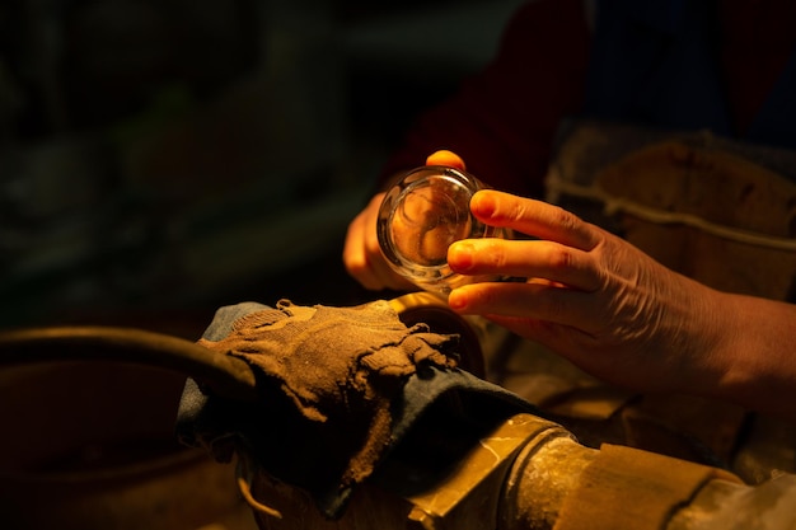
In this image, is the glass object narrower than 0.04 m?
no
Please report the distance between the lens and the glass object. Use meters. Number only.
0.906
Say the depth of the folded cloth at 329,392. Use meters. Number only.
0.751
